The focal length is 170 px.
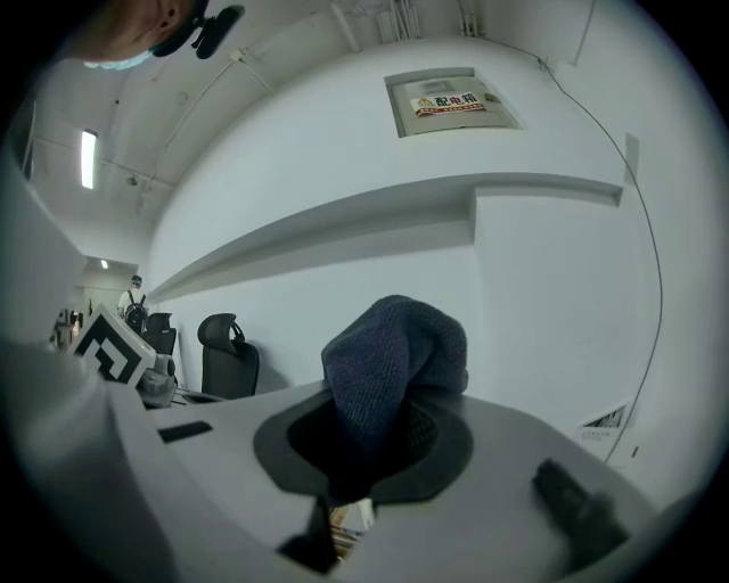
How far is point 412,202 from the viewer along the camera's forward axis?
1.728 feet

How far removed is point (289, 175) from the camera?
0.584 m

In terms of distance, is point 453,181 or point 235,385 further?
point 235,385

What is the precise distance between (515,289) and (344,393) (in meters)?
0.519

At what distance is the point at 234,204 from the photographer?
71.1cm

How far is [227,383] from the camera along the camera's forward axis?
1.904 feet

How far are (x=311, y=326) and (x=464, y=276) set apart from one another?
0.608 meters

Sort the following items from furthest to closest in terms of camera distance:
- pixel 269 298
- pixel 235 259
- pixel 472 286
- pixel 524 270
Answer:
pixel 235 259 > pixel 269 298 > pixel 472 286 > pixel 524 270

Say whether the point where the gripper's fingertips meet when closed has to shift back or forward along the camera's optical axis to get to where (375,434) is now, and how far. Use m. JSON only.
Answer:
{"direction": "back", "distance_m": 0.042}

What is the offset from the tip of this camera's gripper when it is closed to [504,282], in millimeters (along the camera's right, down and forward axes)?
(375, -71, 288)

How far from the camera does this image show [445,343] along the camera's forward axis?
0.076 m

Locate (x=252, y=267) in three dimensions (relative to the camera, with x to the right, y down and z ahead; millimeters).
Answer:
(-629, -124, 834)

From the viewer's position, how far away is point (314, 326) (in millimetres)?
683

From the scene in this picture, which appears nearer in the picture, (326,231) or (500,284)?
(500,284)

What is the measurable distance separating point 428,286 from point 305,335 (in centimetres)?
52.8

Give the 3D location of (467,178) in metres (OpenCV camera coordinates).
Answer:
(0.279, -0.312, 0.393)

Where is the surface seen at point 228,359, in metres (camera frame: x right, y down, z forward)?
(-0.613, 0.307, 0.606)

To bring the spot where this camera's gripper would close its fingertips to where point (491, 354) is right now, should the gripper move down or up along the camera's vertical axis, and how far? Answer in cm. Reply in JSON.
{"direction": "down", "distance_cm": 13.9}

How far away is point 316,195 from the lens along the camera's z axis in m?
0.524

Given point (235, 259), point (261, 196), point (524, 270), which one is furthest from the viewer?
point (235, 259)

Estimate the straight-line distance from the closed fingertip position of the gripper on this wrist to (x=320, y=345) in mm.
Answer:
618

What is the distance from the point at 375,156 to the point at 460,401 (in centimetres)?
62.5

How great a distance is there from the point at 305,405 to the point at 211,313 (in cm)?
140.8

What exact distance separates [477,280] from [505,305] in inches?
5.39

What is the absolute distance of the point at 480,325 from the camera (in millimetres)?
494

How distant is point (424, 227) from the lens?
0.573 meters

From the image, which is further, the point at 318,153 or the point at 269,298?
the point at 269,298
